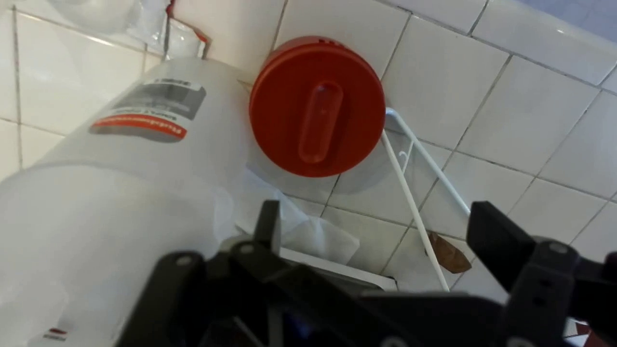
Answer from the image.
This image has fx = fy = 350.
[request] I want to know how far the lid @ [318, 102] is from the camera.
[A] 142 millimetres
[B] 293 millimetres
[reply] [B] 293 millimetres
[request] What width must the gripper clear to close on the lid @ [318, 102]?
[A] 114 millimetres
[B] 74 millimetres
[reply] [A] 114 millimetres
